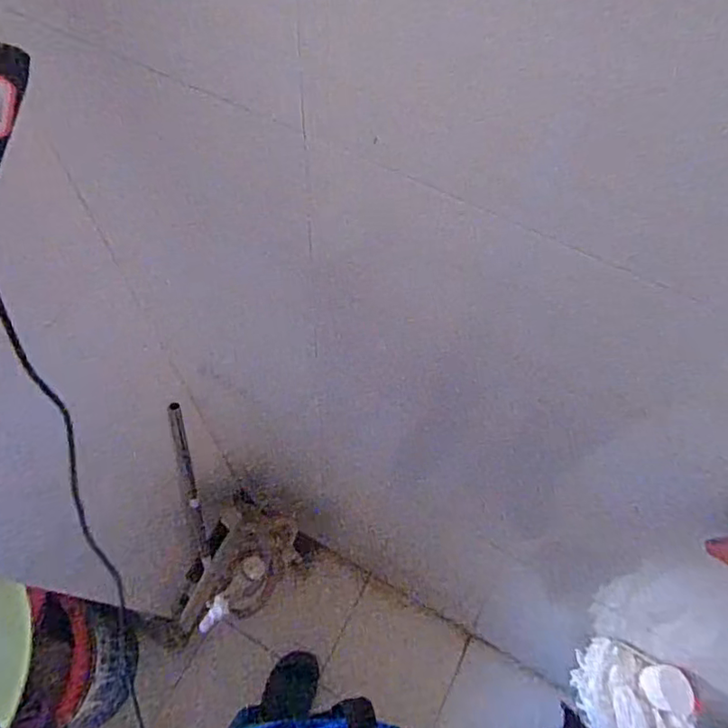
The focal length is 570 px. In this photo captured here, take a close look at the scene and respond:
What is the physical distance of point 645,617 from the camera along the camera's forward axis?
91.2 centimetres

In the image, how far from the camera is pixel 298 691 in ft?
5.21

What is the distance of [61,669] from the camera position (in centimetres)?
112.5

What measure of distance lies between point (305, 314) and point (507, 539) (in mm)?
809

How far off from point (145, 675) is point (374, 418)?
851mm

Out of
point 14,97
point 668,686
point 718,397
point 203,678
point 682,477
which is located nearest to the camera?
point 14,97

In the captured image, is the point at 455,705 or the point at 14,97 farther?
the point at 455,705

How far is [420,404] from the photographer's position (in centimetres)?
159.5

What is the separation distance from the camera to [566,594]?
152.1 centimetres

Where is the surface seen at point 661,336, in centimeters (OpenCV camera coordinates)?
(58.0, -5.6, 112.7)

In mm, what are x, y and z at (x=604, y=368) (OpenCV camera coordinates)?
(535, 8, 1290)

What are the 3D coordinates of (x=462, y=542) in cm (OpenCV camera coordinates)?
(27.2, 49.1, 163.3)

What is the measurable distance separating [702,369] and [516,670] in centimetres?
96.1

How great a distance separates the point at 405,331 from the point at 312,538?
0.63 m

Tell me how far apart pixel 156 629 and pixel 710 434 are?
4.417 ft

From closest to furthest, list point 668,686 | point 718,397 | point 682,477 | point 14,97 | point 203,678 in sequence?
point 14,97 → point 668,686 → point 718,397 → point 682,477 → point 203,678

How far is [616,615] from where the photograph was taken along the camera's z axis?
939 millimetres

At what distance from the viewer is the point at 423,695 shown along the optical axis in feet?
5.25

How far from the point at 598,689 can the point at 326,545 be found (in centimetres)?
88.1

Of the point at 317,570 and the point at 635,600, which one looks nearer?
the point at 635,600

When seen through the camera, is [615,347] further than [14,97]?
Yes

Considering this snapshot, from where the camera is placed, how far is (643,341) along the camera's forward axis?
1.17m

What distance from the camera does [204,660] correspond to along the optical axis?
1.55 metres
